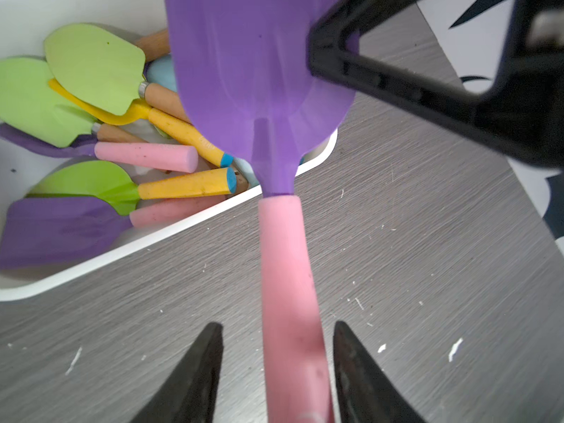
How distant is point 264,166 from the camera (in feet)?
0.340

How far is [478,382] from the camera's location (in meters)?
0.340

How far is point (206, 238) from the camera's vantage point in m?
0.276

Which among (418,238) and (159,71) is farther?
(418,238)

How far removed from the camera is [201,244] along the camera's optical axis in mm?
273

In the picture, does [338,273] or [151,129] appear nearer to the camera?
[151,129]

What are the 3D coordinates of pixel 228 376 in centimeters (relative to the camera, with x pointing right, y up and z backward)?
(-5.8, -16.5, -25.6)

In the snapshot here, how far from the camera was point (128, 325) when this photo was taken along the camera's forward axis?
23.8cm

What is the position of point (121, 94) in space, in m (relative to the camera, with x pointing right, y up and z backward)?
(-0.166, 0.113, -0.232)

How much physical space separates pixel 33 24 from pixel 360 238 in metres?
0.424

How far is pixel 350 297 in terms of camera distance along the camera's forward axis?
0.312 metres

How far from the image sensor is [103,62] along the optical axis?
227 mm

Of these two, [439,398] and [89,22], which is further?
[439,398]

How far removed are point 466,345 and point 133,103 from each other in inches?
20.28

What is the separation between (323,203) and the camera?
0.327 metres

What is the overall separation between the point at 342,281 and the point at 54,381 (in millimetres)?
312

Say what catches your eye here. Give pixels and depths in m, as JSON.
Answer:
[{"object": "purple shovel", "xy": [257, 91], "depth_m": 0.103}]

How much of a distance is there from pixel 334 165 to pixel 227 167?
172 mm
